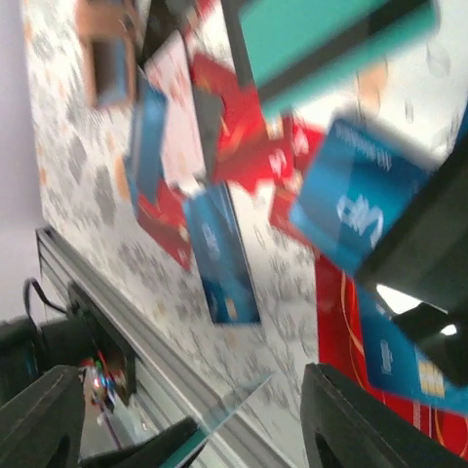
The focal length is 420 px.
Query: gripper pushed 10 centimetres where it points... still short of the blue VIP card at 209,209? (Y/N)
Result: Y
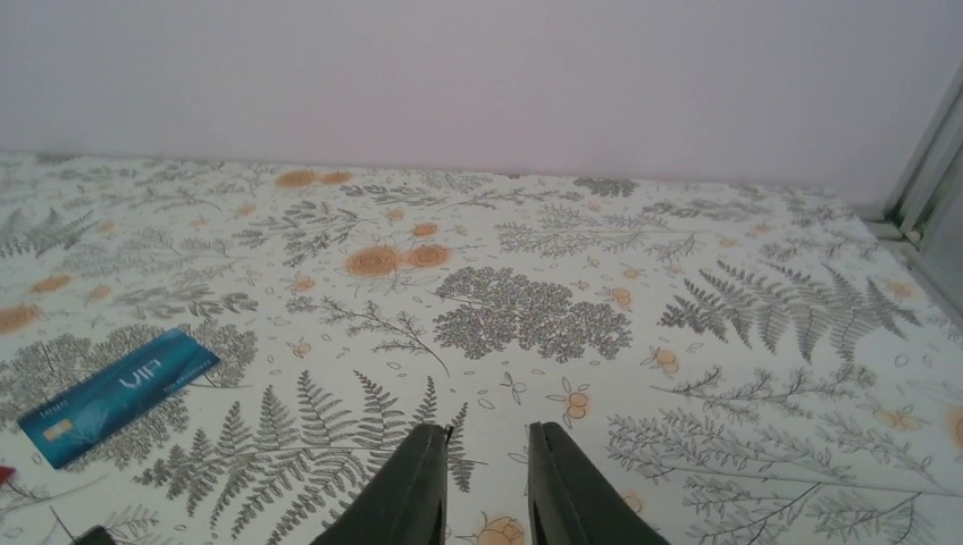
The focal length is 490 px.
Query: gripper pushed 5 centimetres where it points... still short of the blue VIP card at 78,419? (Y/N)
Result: Y
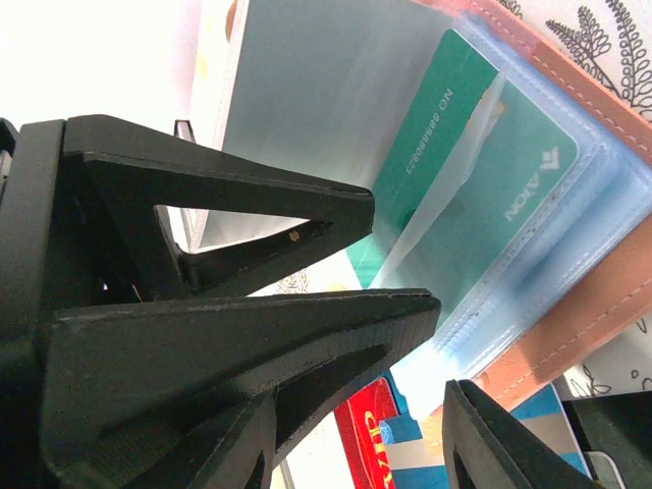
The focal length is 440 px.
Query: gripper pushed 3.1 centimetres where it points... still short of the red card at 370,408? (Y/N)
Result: Y
